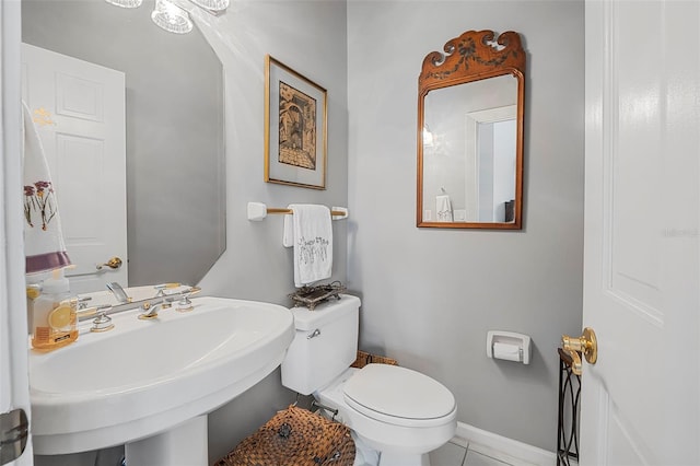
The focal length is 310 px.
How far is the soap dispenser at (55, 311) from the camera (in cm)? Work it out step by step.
Edge pixels: (55, 272), (54, 350)
Actual size ≈ 17.2 cm
Size in pixels = √((55 − 54)² + (350 − 272)²) = 78 px
Depth = focal length × actual size / size in pixels = 310 × 17.2 / 78 = 68.4 cm
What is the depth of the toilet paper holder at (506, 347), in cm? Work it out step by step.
Edge pixels: (486, 343), (531, 350)
Actual size ≈ 22.3 cm
Size in pixels = √((531 − 486)² + (350 − 343)²) = 46 px
Depth = focal length × actual size / size in pixels = 310 × 22.3 / 46 = 150.3 cm
